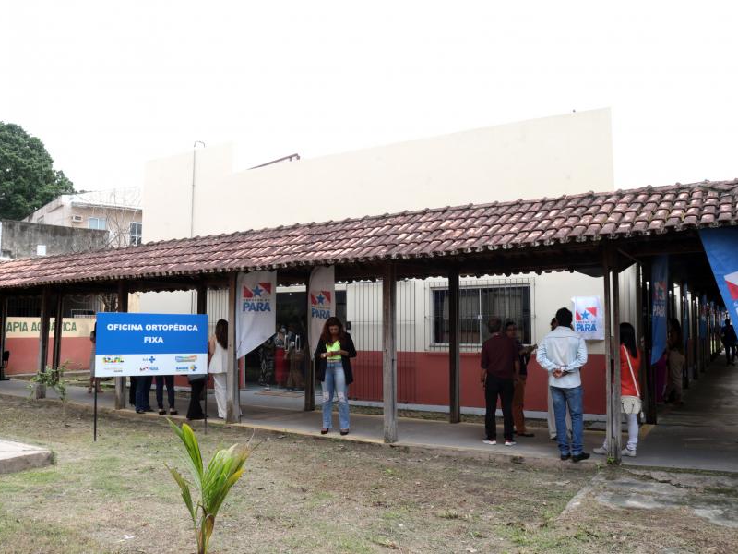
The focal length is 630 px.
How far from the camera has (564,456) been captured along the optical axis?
7.60 metres

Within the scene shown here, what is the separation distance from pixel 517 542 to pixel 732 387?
46.3 feet

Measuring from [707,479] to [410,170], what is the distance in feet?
30.3

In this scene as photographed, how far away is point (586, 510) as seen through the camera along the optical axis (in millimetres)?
5637

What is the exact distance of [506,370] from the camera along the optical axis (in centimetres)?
856

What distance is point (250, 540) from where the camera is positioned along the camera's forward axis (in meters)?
5.06

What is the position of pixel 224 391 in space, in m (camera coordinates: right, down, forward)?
(-2.52, 1.99, 11.24)

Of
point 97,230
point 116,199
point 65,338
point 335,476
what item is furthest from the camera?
point 116,199

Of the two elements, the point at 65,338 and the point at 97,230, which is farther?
the point at 97,230

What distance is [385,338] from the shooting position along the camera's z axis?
9220 mm

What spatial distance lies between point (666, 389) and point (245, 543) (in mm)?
11364

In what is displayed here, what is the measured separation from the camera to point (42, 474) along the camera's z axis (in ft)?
23.9

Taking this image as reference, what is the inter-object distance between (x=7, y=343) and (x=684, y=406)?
20.7 metres

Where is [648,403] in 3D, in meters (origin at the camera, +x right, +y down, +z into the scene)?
(4.63, 2.09, 10.27)

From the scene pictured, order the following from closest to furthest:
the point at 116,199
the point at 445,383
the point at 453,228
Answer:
the point at 453,228
the point at 445,383
the point at 116,199

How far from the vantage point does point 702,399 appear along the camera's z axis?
13.7 m

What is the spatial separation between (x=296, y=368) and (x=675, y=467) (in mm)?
11036

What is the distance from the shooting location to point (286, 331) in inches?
681

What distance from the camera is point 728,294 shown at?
6.63 meters

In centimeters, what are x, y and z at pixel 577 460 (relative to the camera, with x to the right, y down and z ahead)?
(252, 221, 753)

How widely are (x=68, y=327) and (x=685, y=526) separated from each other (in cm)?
2317

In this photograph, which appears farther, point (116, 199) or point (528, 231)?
point (116, 199)
